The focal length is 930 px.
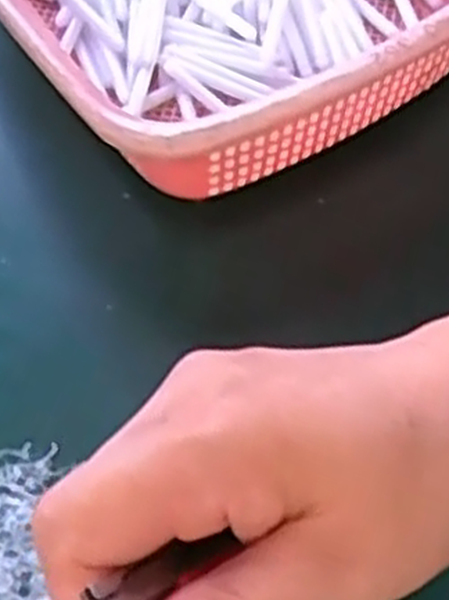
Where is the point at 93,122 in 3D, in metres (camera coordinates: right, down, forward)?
(-0.046, -0.062, 0.320)

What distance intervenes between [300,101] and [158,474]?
16.0 centimetres

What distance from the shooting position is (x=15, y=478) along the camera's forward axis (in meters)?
0.337

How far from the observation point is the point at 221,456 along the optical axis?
8.11 inches

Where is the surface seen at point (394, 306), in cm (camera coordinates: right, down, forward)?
(7.4, 0.3, 40.5)

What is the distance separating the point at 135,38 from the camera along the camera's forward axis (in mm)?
416

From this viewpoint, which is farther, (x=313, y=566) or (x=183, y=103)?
(x=183, y=103)

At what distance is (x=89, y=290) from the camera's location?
1.235 ft

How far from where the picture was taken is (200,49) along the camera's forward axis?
0.411m

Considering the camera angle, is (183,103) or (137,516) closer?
(137,516)

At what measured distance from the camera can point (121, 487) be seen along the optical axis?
8.13 inches

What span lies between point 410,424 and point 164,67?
0.242 metres

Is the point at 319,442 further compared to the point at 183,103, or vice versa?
the point at 183,103

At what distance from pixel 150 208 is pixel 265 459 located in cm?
20.7

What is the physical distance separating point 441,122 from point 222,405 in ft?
0.767

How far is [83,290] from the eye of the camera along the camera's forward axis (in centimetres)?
37.6

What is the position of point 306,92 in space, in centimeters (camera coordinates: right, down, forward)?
(2.9, -7.2, 31.7)

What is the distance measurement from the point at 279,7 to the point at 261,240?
11.6 cm

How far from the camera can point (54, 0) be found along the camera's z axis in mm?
443

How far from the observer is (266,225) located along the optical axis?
0.396 m

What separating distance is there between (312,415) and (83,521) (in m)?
0.054
